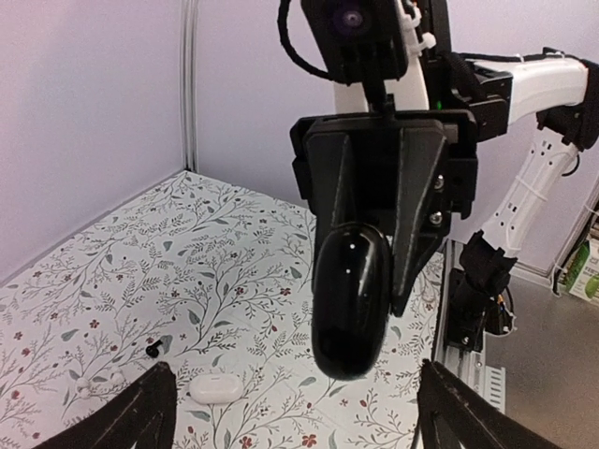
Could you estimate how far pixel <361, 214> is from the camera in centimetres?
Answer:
Pixel <361, 214> sits 16.2 cm from the camera.
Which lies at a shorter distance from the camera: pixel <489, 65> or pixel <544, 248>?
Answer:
Of pixel <489, 65> and pixel <544, 248>, the camera is closer to pixel <489, 65>.
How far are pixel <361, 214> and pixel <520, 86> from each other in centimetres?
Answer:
The estimated distance from pixel <520, 86> to pixel <361, 214> is 22.4 cm.
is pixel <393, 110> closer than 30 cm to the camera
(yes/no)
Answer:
Yes
